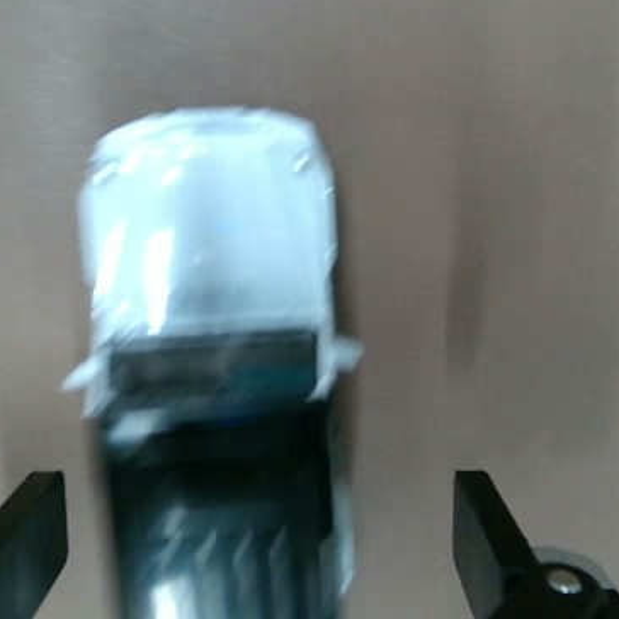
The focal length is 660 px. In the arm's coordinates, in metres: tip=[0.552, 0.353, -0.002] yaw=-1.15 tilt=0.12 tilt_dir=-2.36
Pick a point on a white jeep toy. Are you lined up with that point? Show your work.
White jeep toy: pixel (208, 262)
Spot straight below the gripper: (261, 482)
Offset right in the picture ≈ -0.010 m
Offset up in the picture ≈ 0.058 m
Picture right, in the arm's axes = (cos(yaw), sin(yaw)) = (cos(-1.15), sin(-1.15)) = (0.408, -0.913)
Picture up, in the arm's axes = (-sin(yaw), cos(yaw)) = (0.913, 0.408)
Move = offset right * picture right + offset up * picture up = -0.010 * (0.408, -0.913) + 0.058 * (0.913, 0.408) = (0.049, 0.033) m
Target = tip + move = (0.552, 0.353) + (0.049, 0.033) = (0.601, 0.386) m
Length of the move = sqrt(0.049^2 + 0.033^2) = 0.059 m
Lined up (within 0.02 m)? 0.059 >= 0.02, so no
